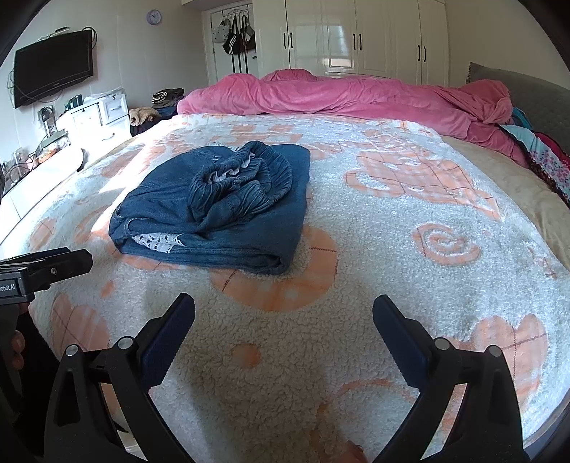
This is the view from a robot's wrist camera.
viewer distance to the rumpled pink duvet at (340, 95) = 667 mm.
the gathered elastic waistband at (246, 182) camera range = 204 mm.
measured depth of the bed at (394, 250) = 167 mm.
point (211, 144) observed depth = 446 mm.
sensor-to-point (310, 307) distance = 134 mm.
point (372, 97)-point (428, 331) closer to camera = Point (428, 331).
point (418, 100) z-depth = 637 mm.
